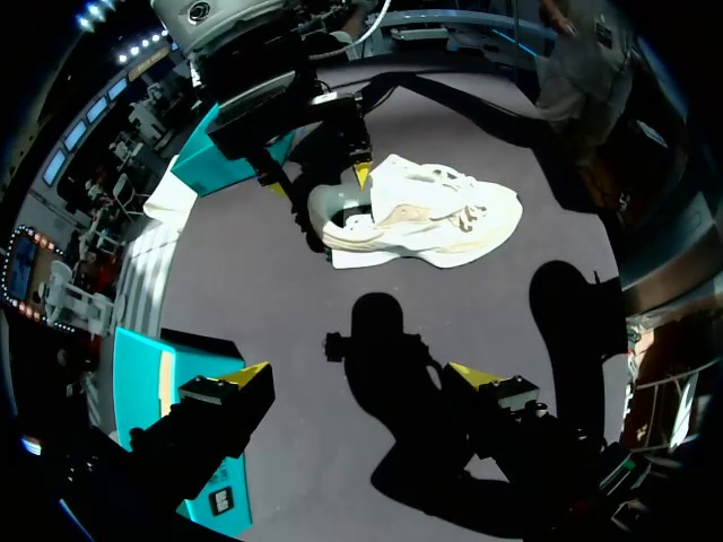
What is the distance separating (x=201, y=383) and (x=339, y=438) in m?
0.275

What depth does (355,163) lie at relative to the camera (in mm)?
219

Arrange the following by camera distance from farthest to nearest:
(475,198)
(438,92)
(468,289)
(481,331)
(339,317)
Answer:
(438,92)
(339,317)
(468,289)
(481,331)
(475,198)

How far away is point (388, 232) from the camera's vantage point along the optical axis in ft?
0.880

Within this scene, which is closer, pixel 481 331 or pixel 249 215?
pixel 481 331

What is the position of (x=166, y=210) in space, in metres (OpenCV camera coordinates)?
(-1.354, -0.463, 1.232)

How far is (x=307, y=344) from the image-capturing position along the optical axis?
329mm

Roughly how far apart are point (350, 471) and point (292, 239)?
379mm

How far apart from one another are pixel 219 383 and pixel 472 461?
31.5 centimetres

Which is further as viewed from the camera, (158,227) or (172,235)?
(158,227)

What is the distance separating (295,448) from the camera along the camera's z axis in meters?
0.277

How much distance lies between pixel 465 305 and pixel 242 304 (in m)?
0.358

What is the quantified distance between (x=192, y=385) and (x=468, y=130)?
1.797ft

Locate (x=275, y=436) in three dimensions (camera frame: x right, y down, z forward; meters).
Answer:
(-0.129, 0.246, 0.291)

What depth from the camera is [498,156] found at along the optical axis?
0.349m

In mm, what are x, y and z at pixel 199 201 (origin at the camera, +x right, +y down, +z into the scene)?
(-463, -217, 556)

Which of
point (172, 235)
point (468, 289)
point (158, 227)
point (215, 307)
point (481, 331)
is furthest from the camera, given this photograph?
point (158, 227)

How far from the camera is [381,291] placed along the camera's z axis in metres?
0.327

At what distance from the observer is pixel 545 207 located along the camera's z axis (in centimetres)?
29.6

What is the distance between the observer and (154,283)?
179.1 cm

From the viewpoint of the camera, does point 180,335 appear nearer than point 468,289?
No

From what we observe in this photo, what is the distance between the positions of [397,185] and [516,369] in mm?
272

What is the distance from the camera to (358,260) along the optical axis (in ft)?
1.138
